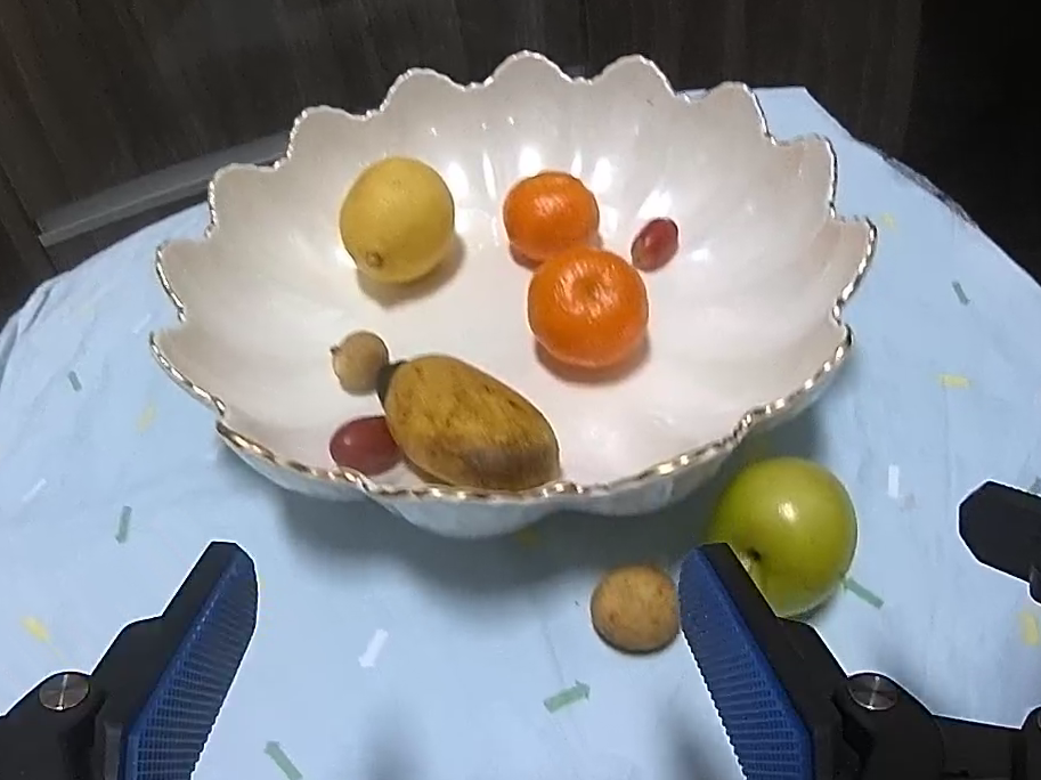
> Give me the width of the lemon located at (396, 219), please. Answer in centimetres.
5.1cm
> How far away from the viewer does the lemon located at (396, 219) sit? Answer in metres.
0.297m
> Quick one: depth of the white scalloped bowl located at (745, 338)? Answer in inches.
10.5in
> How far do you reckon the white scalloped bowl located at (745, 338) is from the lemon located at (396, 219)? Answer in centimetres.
15.5cm
